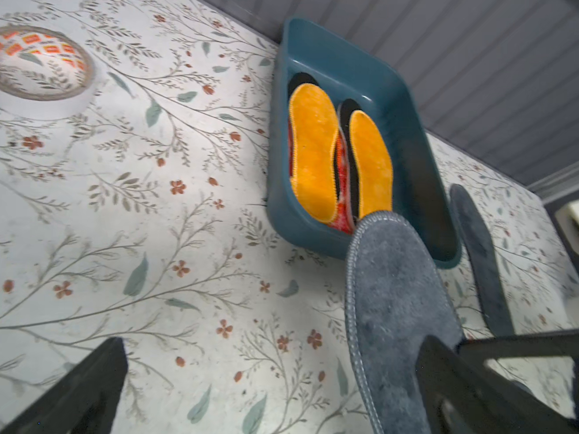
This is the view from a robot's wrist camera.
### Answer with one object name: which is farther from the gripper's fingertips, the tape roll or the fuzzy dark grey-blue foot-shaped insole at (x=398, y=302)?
The tape roll.

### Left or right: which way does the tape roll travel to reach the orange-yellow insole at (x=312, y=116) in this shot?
Right.

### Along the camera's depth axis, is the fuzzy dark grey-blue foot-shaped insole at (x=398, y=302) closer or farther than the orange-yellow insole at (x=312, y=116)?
Closer.

